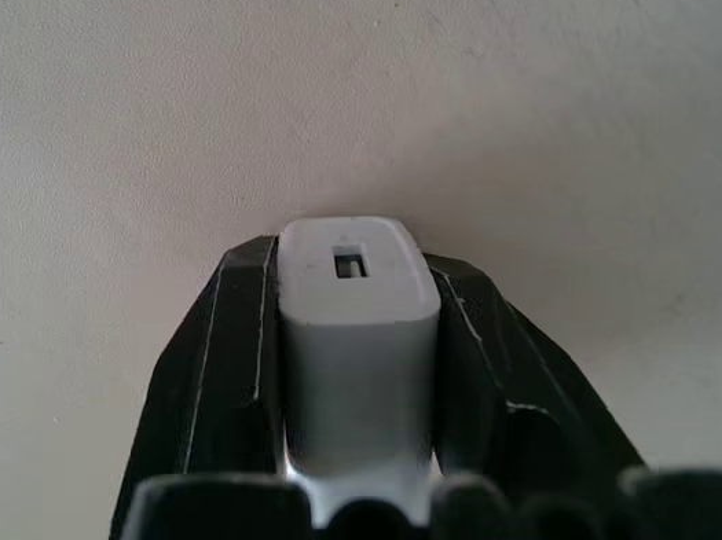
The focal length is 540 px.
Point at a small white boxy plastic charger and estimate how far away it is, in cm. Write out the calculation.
Pixel: (359, 302)
Endpoints: (286, 372), (432, 368)
Apparent span = √((432 − 286)² + (372 − 368)²) = 146 px
Actual span ≈ 2.0 cm
Depth = focal length × actual span ÷ apparent span = 540 × 2.0 ÷ 146 = 7.4 cm
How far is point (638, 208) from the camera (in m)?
0.092
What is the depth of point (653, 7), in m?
0.081
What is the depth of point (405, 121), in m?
0.093
